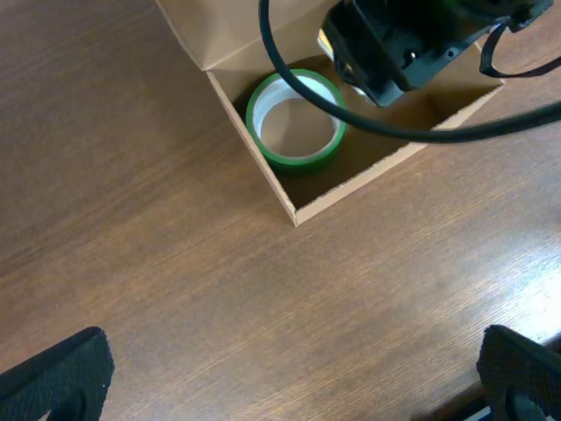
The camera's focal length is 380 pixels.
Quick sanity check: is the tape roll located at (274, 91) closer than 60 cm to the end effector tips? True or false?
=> true
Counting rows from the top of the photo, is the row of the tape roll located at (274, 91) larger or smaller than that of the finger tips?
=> smaller
